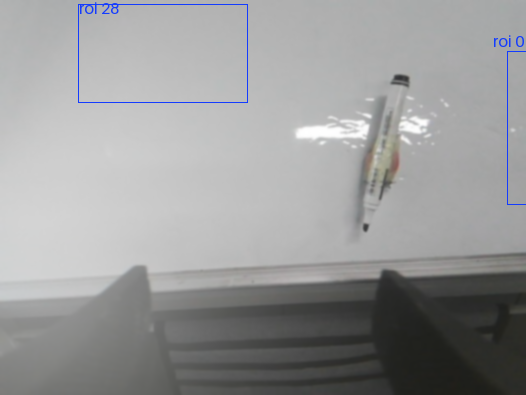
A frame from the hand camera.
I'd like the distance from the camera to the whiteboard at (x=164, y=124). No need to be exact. 37 centimetres
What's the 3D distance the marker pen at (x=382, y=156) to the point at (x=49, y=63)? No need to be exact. 31 centimetres
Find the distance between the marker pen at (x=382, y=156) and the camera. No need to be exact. 35 centimetres
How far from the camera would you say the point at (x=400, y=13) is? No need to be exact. 36 centimetres
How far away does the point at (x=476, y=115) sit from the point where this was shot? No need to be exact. 36 centimetres
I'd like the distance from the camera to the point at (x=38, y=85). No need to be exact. 38 centimetres
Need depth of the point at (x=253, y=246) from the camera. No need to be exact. 38 centimetres
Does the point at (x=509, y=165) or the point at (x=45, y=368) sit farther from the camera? The point at (x=509, y=165)
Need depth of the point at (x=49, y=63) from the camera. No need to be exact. 37 centimetres
